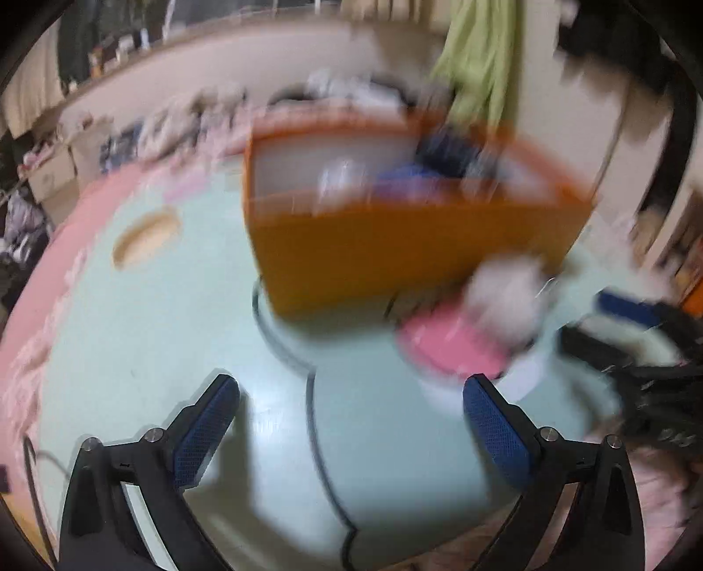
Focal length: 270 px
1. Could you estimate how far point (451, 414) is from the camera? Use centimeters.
It's roughly 10.3 cm from the lens.
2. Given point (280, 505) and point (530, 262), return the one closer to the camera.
It looks like point (280, 505) is nearer.
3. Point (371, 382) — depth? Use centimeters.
It's roughly 11.3 cm from the lens.
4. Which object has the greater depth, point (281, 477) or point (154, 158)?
Looks like point (154, 158).
